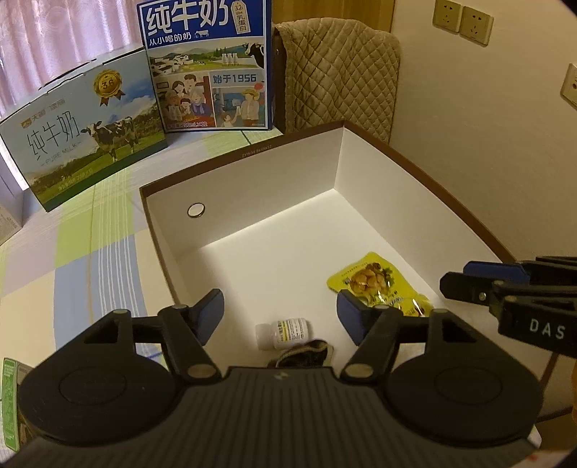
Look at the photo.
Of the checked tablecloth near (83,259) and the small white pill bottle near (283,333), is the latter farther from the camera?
no
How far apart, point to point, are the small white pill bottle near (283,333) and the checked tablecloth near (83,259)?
28.5 cm
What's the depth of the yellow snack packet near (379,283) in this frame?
26.8 cm
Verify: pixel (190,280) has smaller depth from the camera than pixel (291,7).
yes
